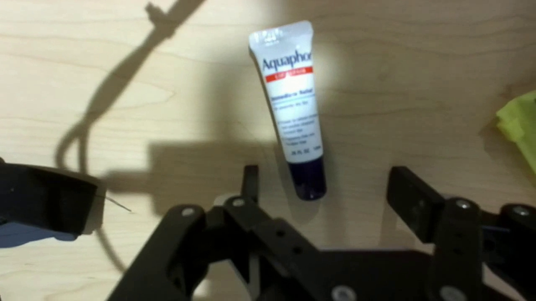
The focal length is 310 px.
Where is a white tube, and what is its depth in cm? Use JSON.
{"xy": [293, 105], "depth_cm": 14.3}
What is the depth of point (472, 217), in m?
0.112
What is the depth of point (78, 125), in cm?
16.9
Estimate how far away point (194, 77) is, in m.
0.158
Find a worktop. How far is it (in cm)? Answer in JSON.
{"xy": [418, 138], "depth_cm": 16.0}
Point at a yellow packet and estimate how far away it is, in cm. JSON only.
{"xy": [519, 121], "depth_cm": 14.7}
